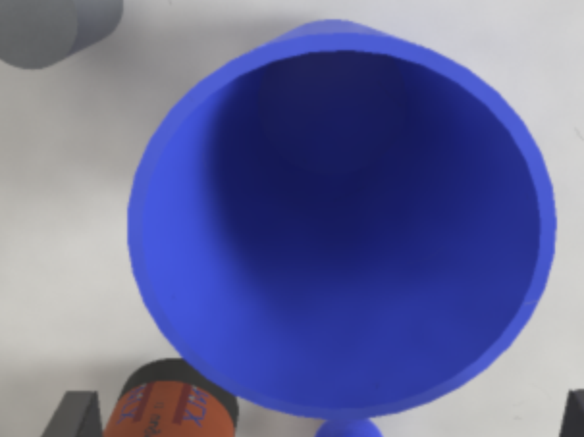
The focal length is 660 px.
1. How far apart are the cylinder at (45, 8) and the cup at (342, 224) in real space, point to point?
about 10.6 cm
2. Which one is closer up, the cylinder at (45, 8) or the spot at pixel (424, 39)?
the cylinder at (45, 8)
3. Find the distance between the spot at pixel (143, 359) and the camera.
about 28.0 cm
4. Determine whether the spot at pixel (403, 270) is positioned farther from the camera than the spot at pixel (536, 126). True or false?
false
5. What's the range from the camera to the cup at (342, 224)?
about 20.9 cm
